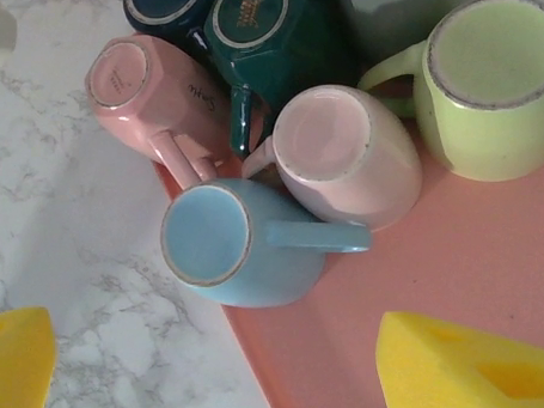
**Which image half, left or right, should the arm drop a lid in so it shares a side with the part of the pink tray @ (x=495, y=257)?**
right

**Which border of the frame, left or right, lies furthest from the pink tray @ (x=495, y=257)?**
left

